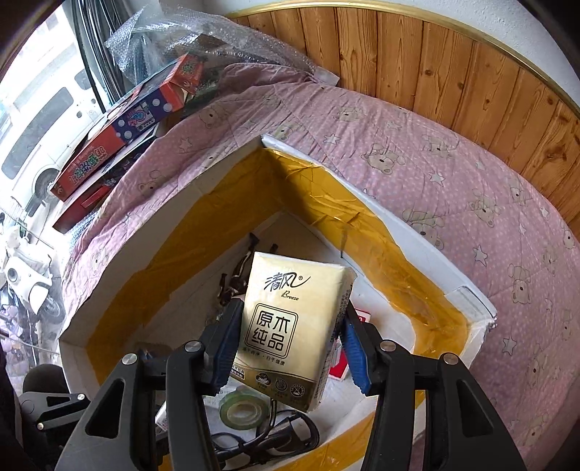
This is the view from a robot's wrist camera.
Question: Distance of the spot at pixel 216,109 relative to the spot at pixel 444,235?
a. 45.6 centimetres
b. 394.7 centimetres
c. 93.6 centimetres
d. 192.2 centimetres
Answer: a

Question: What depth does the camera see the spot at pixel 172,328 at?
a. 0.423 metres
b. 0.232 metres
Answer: b

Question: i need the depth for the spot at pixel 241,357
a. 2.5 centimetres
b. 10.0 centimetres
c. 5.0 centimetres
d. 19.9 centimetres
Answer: b

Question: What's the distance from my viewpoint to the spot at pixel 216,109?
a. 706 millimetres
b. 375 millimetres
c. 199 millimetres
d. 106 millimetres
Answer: b

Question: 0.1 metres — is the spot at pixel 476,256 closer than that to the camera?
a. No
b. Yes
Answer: a

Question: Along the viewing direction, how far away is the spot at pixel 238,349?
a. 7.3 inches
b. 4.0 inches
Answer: b

